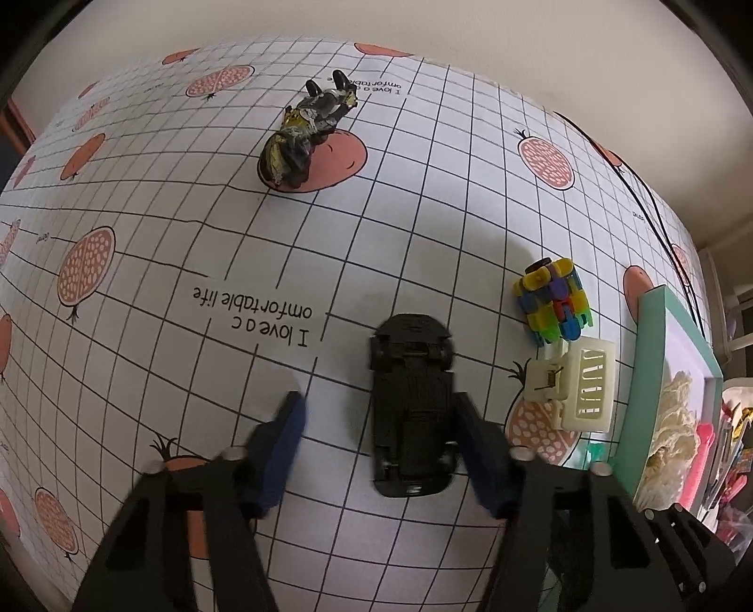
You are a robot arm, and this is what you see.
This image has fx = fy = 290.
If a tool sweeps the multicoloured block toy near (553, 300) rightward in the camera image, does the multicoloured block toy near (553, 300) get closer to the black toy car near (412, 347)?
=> no
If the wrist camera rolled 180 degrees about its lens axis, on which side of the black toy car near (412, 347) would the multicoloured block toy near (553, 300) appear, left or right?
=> left
